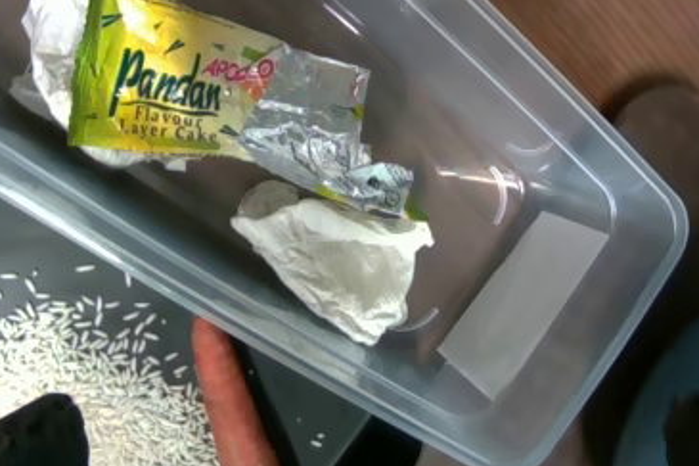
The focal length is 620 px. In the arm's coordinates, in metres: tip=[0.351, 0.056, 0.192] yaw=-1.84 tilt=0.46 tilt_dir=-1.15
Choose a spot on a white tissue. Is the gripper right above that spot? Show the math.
White tissue: pixel (339, 252)
Spot straight below the gripper: (212, 211)
Gap right in the image ≈ 0.048 m
Gap up in the image ≈ -0.014 m
Image right, in the arm's axes = (cos(yaw), sin(yaw)) = (cos(-1.84), sin(-1.84)) = (-0.266, -0.964)
Image up, in the arm's axes = (-sin(yaw), cos(yaw)) = (0.964, -0.266)
Move = gap right × image right + gap up × image up = 0.048 × (-0.266, -0.964) + (-0.014) × (0.964, -0.266) = (-0.026, -0.043) m
New position = tip + move = (0.351, 0.056) + (-0.026, -0.043) = (0.325, 0.013) m
Distance to move = √((-0.026)² + (-0.043)²) = 0.050 m
Lined up (within 0.02 m)? 0.050 ≥ 0.02, so no
